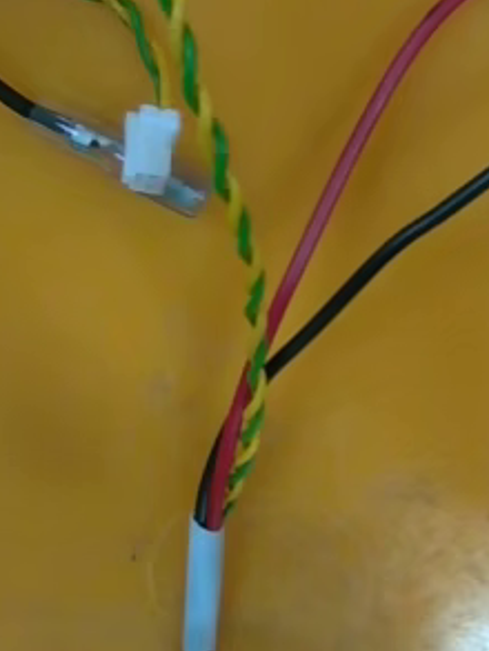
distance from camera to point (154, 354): 116 mm.
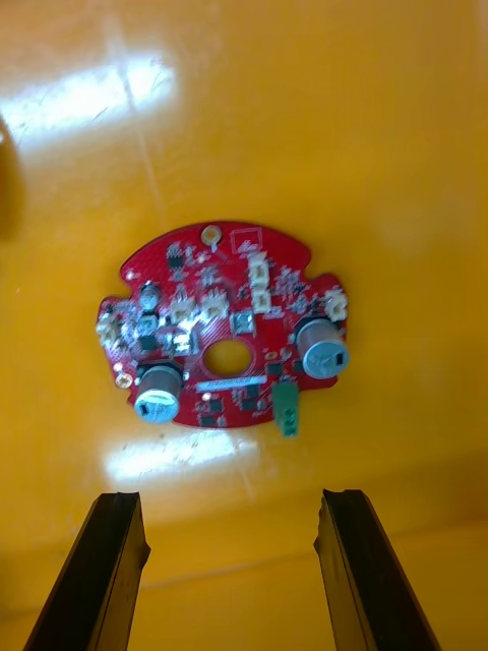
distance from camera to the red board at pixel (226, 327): 148 mm.
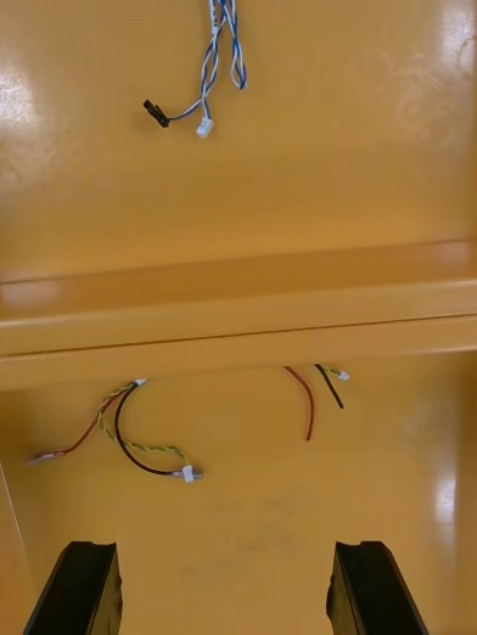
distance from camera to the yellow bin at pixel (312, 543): 301 mm.
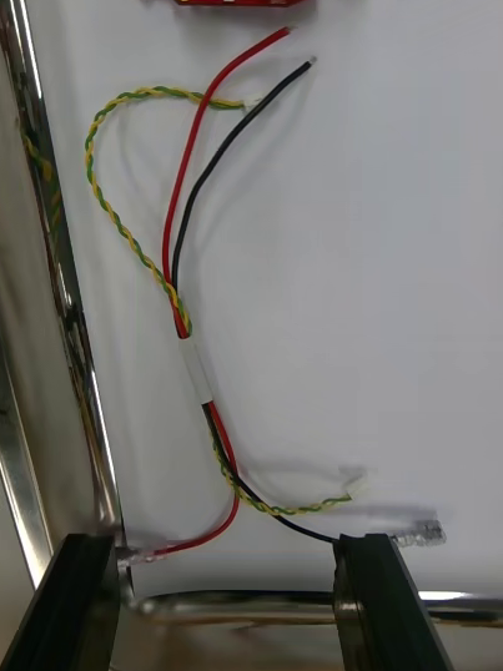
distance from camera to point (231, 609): 196 mm.
